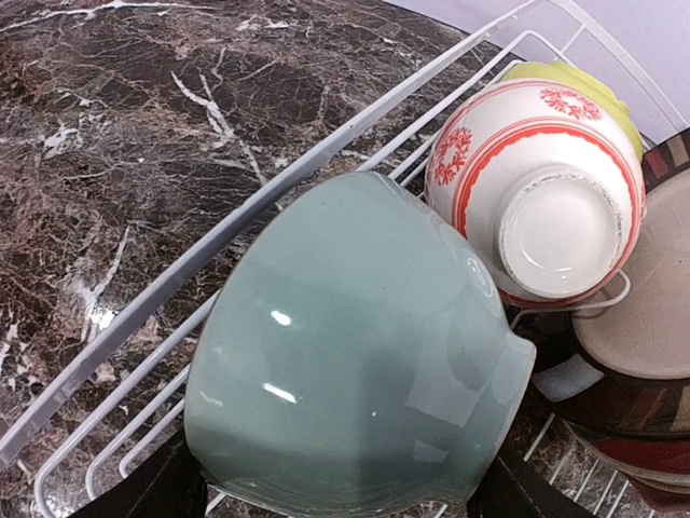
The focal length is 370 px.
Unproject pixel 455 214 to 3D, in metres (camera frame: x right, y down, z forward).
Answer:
(0.049, -0.019, 0.143)

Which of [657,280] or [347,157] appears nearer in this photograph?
[657,280]

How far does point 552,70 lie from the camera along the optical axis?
0.155m

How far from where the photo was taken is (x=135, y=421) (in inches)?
6.26

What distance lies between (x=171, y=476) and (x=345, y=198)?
7.1 cm

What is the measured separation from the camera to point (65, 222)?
18.1cm

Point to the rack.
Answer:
(216,248)

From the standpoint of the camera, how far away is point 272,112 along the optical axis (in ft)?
0.762

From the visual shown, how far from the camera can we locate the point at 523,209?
0.113 meters

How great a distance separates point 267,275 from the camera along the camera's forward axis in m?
0.067

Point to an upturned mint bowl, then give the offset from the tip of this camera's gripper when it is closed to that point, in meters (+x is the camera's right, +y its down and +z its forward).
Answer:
(345, 378), offset (0.002, -0.031, -0.029)

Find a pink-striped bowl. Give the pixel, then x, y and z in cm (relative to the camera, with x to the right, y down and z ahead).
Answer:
[539,194], at (6.9, -2.2, 11.0)

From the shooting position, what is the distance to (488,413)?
0.224 feet

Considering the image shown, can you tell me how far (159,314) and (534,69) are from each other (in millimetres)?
239

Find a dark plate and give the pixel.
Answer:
(647,400)

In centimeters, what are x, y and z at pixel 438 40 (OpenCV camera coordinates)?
(9.8, -20.7, 29.8)

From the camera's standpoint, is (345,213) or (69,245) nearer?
(345,213)

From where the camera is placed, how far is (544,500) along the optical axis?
2.14 inches

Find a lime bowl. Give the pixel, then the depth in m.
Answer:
(591, 85), 0.145 m

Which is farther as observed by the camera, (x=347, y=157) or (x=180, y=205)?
(x=347, y=157)

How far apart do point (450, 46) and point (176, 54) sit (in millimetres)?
243

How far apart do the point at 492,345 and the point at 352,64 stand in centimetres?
25.8
